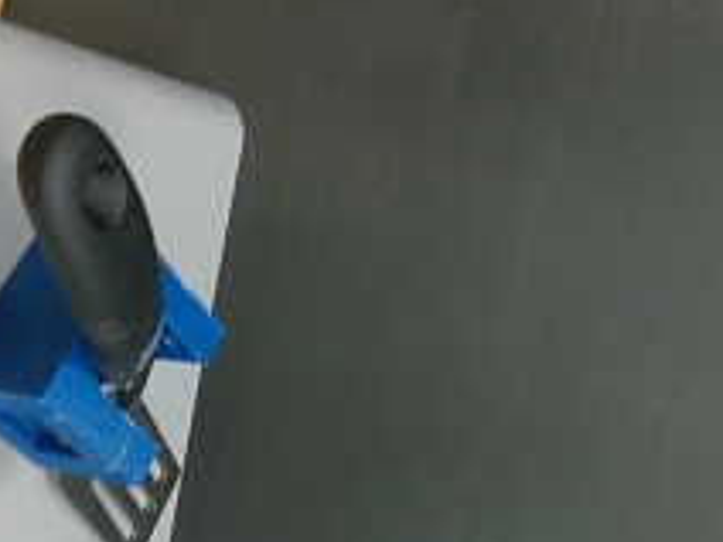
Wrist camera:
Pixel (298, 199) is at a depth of 532 millimetres.
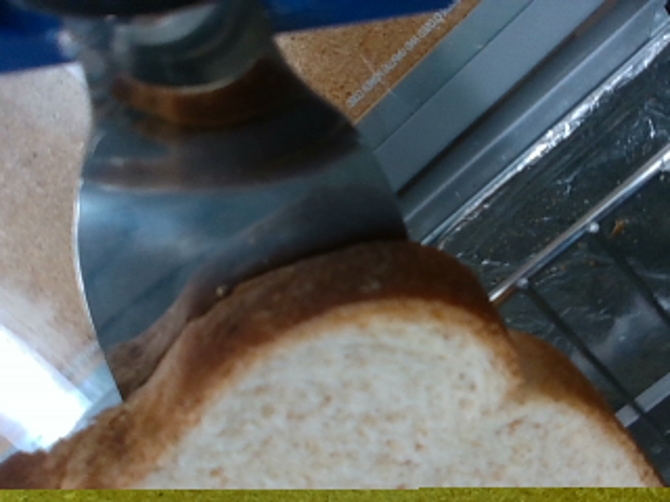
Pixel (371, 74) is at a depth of 244 millimetres.
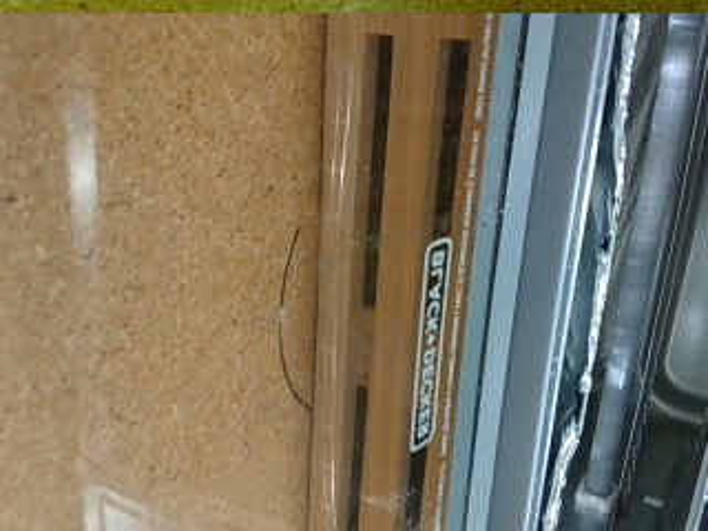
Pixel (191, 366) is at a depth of 193 millimetres.
